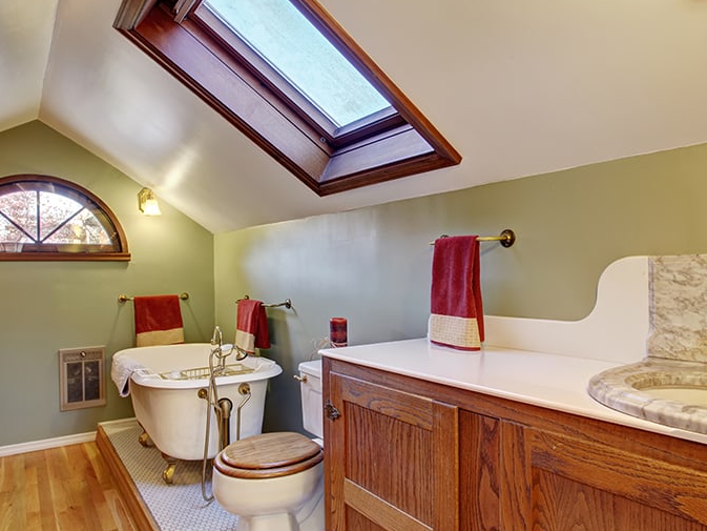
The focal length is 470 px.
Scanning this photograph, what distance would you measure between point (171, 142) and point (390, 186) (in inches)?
58.6

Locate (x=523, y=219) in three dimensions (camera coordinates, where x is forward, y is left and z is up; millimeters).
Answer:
(1639, -584, 158)

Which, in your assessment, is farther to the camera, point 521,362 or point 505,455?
point 521,362

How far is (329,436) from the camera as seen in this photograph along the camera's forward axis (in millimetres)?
1552

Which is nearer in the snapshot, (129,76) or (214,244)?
(129,76)

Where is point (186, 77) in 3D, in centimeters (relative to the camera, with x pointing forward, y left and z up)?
(211, 74, 83)

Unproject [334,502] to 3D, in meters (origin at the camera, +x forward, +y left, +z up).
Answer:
(1.52, 0.06, -0.76)

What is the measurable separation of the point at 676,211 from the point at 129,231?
3702 millimetres

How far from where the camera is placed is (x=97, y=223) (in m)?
3.73

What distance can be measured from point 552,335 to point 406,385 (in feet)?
1.86

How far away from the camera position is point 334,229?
2573 millimetres

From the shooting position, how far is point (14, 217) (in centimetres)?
343

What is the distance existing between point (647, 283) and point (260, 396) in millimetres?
2118

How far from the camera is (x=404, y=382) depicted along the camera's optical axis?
1273 mm

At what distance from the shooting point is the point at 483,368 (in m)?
1.30

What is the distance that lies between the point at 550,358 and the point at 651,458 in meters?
0.67

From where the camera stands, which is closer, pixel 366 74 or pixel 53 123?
pixel 366 74

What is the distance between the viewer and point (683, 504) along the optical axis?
2.49 ft

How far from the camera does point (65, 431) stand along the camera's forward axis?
357cm

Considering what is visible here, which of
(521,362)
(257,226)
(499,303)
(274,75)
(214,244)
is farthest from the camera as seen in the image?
(214,244)

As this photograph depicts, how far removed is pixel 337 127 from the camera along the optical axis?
2.33 m

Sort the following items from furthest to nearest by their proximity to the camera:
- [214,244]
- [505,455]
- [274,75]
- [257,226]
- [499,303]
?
[214,244]
[257,226]
[274,75]
[499,303]
[505,455]

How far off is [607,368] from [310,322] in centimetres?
178
